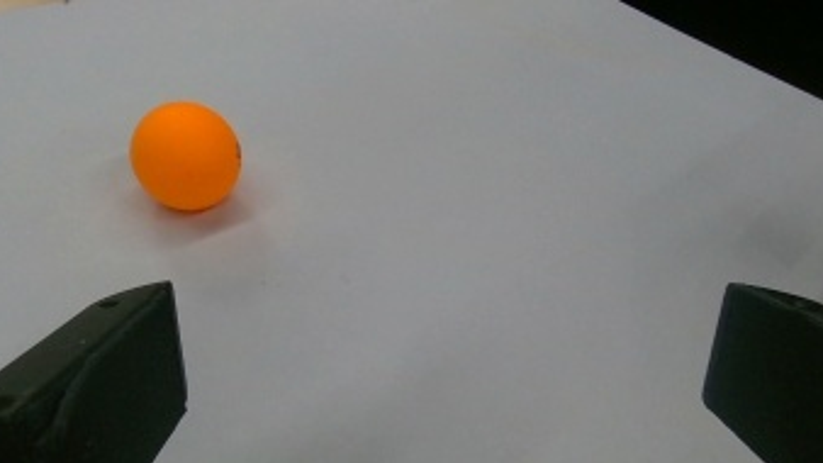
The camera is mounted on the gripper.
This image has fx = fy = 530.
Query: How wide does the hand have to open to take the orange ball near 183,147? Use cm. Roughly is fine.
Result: 4 cm.
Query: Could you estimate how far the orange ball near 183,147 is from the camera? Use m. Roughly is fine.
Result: 0.19 m.
